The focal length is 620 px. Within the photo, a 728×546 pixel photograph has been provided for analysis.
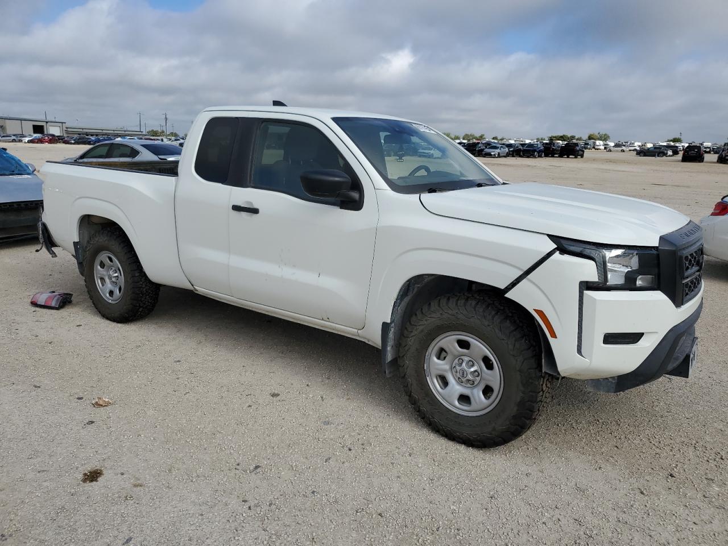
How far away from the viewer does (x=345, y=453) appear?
3.46m

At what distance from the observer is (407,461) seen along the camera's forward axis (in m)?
3.40

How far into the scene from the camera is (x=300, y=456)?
341 cm

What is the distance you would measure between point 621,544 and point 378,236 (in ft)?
6.63

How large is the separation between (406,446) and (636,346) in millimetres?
1363

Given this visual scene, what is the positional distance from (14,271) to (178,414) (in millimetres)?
4924

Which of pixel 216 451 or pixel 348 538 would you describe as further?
pixel 216 451

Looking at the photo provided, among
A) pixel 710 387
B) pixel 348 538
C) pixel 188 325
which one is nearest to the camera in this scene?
pixel 348 538

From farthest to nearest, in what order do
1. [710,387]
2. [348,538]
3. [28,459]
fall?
[710,387], [28,459], [348,538]

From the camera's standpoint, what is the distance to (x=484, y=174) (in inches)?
183

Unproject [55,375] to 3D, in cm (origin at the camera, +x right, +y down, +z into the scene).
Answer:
(-219, 73, 439)

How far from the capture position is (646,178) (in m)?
30.2

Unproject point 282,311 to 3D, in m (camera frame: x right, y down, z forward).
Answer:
(-0.57, 0.27, 4.35)

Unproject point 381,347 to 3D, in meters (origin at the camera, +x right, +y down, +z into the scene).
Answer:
(0.11, 0.45, 3.78)

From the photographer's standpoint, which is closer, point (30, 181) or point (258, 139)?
point (258, 139)

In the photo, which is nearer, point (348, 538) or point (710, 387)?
point (348, 538)

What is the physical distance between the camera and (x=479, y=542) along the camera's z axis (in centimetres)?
276

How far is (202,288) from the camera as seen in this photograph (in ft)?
15.9

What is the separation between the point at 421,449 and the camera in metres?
3.53

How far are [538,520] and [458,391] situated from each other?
84 centimetres

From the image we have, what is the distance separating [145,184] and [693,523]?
4371 mm

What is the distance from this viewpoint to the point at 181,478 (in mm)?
3166

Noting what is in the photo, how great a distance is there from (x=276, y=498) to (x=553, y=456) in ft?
5.13
